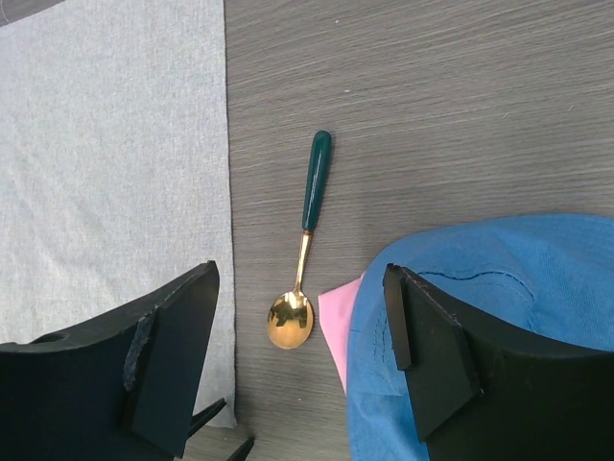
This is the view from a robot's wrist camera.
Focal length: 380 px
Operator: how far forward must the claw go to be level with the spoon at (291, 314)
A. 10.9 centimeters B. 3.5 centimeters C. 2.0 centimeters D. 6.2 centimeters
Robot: D
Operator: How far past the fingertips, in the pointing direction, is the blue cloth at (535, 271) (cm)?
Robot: 1.7 centimeters
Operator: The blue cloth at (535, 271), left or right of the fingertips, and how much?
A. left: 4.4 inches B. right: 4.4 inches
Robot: B
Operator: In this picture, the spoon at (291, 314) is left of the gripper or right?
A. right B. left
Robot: B
